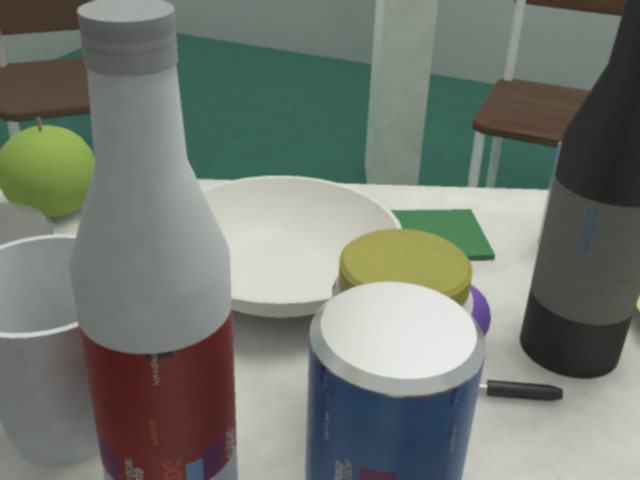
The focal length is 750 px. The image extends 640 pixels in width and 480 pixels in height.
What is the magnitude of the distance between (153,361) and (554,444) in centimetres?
23.0

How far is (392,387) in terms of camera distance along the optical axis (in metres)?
0.256

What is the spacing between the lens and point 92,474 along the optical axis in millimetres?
371

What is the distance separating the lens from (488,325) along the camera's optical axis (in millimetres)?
445

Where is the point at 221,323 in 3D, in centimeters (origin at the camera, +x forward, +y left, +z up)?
(28.9, 3.8, -3.2)

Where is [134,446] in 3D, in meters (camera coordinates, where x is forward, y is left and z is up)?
(0.299, 0.074, -0.082)

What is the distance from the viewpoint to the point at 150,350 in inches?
10.76

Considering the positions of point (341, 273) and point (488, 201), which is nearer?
point (341, 273)

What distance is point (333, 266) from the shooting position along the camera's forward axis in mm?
529

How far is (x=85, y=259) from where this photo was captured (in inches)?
10.48

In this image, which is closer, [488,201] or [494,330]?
[494,330]

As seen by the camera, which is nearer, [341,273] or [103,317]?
[103,317]

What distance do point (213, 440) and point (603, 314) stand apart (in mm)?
231

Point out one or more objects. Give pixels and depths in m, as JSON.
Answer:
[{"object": "cup", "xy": [43, 359], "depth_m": 0.326}, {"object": "bowl", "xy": [290, 239], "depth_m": 0.557}]

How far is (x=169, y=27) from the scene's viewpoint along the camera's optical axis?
237mm

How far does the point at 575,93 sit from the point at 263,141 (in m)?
1.238

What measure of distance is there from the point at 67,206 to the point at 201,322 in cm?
32.5

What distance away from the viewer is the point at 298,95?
344.1 centimetres
